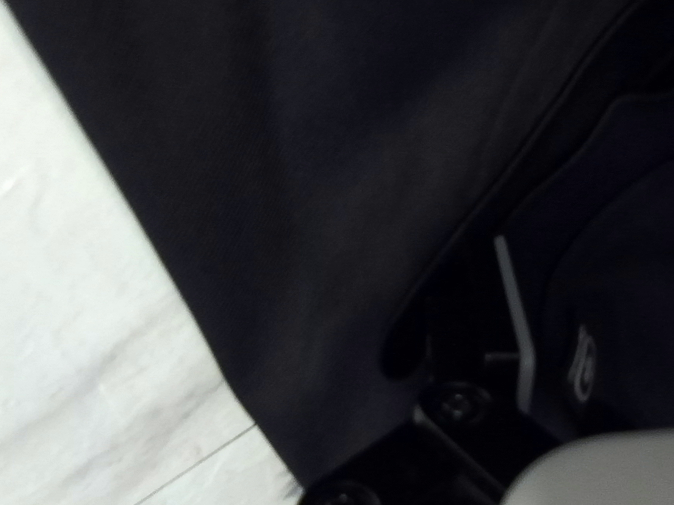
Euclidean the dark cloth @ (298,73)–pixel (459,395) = 7 centimeters
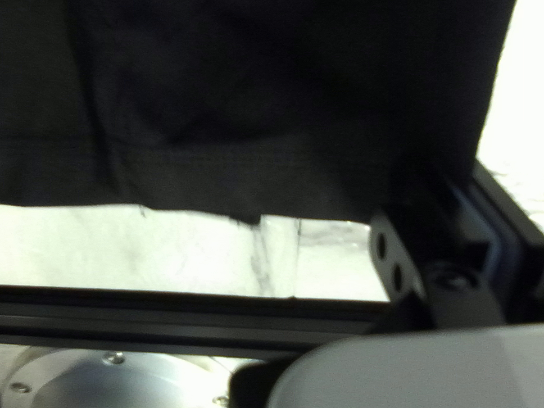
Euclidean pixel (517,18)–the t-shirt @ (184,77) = 9 centimeters
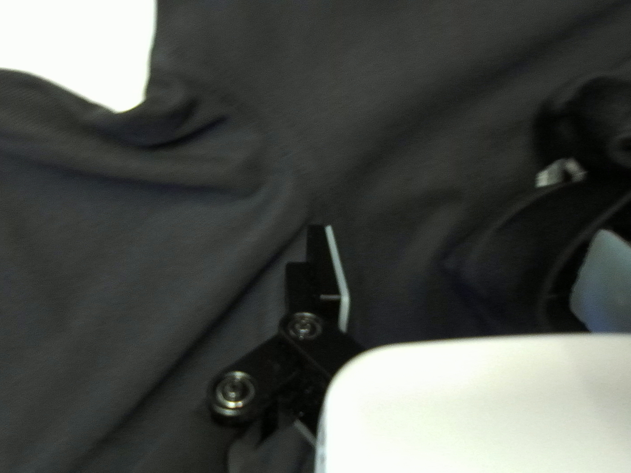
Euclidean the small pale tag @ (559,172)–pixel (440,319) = 7 centimeters
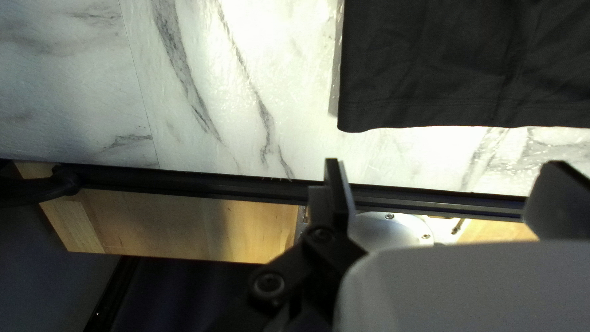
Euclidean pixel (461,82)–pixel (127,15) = 24 centimeters
